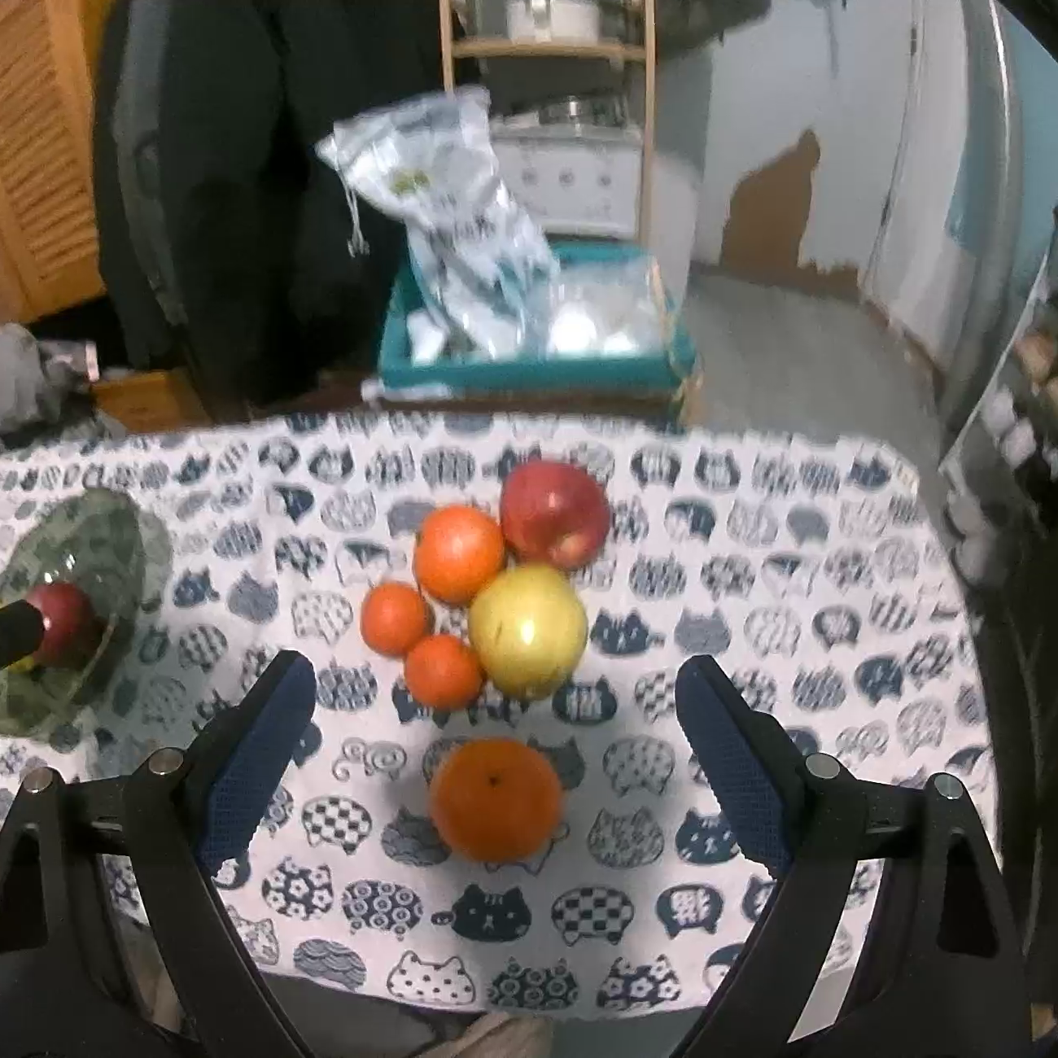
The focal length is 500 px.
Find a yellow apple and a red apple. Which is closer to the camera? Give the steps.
Yellow apple: pixel (526, 622), depth: about 25.7 cm
Red apple: pixel (554, 512), depth: about 29.6 cm
Depths: 25.7 < 29.6
Closer to the camera: yellow apple
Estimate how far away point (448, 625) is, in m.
0.323
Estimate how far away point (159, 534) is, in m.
0.374
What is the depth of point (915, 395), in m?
1.027
